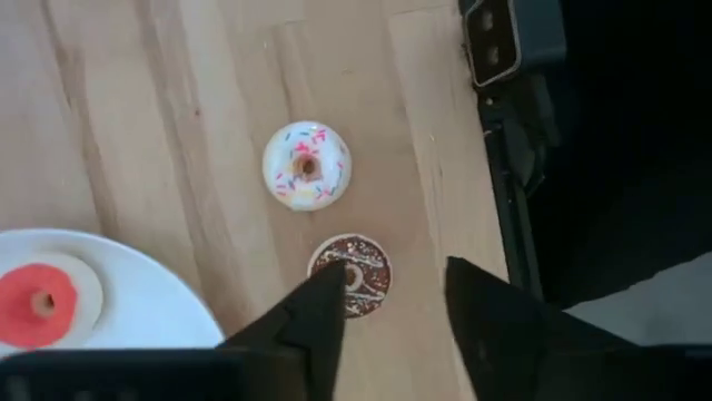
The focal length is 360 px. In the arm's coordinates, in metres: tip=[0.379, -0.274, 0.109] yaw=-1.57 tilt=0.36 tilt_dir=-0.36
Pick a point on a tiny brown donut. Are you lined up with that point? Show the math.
Tiny brown donut: at (352, 248)
Spot straight below the gripper: (354, 236)
Error right in the picture ≈ -0.002 m
Error up in the picture ≈ -0.007 m
Picture right, in the arm's axes = (cos(yaw), sin(yaw)) = (cos(-1.57), sin(-1.57)) = (0.001, -1.000)
Picture up, in the arm's axes = (-sin(yaw), cos(yaw)) = (1.000, 0.001)
Move = error right × picture right + error up × picture up = -0.002 × (0.001, -1.000) + (-0.007) × (1.000, 0.001) = (-0.007, 0.002) m
Goal = tip + move = (0.379, -0.274) + (-0.007, 0.002) = (0.372, -0.272) m
Length of the move = √((-0.007)² + 0.002²) = 0.007 m
Lined up (within 0.02 m)? 0.007 < 0.02, so yes
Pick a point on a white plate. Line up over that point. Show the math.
White plate: at (157, 316)
Spot straight below the gripper: (354, 236)
Error right in the picture ≈ -0.112 m
Error up in the picture ≈ -0.047 m
Picture right, in the arm's axes = (cos(yaw), sin(yaw)) = (cos(-1.57), sin(-1.57)) = (0.001, -1.000)
Picture up, in the arm's axes = (-sin(yaw), cos(yaw)) = (1.000, 0.001)
Move = error right × picture right + error up × picture up = -0.112 × (0.001, -1.000) + (-0.047) × (1.000, 0.001) = (-0.047, 0.112) m
Goal = tip + move = (0.379, -0.274) + (-0.047, 0.112) = (0.332, -0.162) m
Length of the move = √((-0.047)² + 0.112²) = 0.121 m
Lined up already (within 0.02 m)? 0.121 ≥ 0.02, so no
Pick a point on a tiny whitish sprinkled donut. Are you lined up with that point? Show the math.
Tiny whitish sprinkled donut: at (307, 156)
Spot straight below the gripper: (354, 236)
Error right in the picture ≈ -0.026 m
Error up in the picture ≈ 0.044 m
Picture right, in the arm's axes = (cos(yaw), sin(yaw)) = (cos(-1.57), sin(-1.57)) = (0.001, -1.000)
Picture up, in the arm's axes = (-sin(yaw), cos(yaw)) = (1.000, 0.001)
Move = error right × picture right + error up × picture up = -0.026 × (0.001, -1.000) + 0.044 × (1.000, 0.001) = (0.044, 0.026) m
Goal = tip + move = (0.379, -0.274) + (0.044, 0.026) = (0.423, -0.248) m
Length of the move = √(0.044² + 0.026²) = 0.051 m
Lined up (within 0.02 m)? 0.051 ≥ 0.02, so no
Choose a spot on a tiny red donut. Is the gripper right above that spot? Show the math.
Tiny red donut: at (33, 329)
Spot straight below the gripper: (354, 236)
Error right in the picture ≈ -0.166 m
Error up in the picture ≈ -0.046 m
Picture right, in the arm's axes = (cos(yaw), sin(yaw)) = (cos(-1.57), sin(-1.57)) = (0.001, -1.000)
Picture up, in the arm's axes = (-sin(yaw), cos(yaw)) = (1.000, 0.001)
Move = error right × picture right + error up × picture up = -0.166 × (0.001, -1.000) + (-0.046) × (1.000, 0.001) = (-0.046, 0.166) m
Goal = tip + move = (0.379, -0.274) + (-0.046, 0.166) = (0.333, -0.108) m
Length of the move = √((-0.046)² + 0.166²) = 0.172 m
Lined up (within 0.02 m)? 0.172 ≥ 0.02, so no
